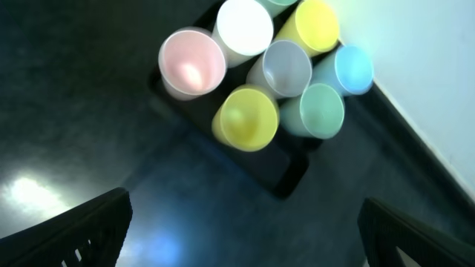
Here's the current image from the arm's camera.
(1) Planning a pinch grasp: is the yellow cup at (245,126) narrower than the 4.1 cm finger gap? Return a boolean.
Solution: false
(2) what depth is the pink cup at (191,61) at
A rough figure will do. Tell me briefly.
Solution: Close to 30 cm.
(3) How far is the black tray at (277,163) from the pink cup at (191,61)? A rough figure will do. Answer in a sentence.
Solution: My estimate is 21 cm.
